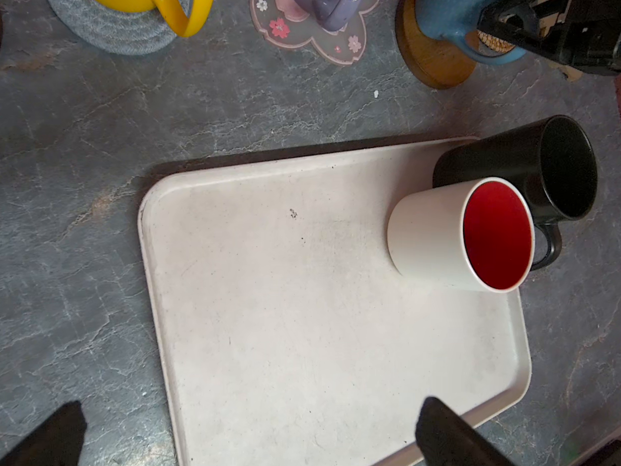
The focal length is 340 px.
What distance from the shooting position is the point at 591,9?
24.7 cm

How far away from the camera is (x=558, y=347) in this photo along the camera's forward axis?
18.89 inches

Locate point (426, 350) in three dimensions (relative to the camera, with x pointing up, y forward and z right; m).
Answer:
(-0.108, 0.365, 0.110)

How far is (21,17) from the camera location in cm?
19.6

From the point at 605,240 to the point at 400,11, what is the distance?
0.421m

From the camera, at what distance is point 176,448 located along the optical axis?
0.237m

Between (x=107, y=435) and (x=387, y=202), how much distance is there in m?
0.296

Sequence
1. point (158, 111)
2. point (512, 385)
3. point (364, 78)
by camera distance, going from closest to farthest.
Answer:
point (158, 111), point (364, 78), point (512, 385)

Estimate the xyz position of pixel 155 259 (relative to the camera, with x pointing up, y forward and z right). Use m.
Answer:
(-0.018, 0.232, -0.114)

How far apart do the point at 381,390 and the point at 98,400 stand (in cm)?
24.1

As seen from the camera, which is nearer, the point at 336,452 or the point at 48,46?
the point at 48,46

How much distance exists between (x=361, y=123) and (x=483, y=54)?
118mm

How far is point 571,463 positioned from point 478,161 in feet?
1.259

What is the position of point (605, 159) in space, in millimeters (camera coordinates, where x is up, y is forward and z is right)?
(100, 562, 408)

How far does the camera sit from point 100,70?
0.221 m

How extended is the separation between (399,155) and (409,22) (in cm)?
12.9

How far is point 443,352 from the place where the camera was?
0.376 metres

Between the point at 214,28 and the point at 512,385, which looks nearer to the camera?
the point at 214,28

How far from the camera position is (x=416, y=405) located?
1.160 feet

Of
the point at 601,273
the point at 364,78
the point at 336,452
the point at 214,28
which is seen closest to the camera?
the point at 214,28

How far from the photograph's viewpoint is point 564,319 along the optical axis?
49.0 cm

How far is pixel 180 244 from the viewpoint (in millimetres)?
242

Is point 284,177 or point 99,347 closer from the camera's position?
point 99,347
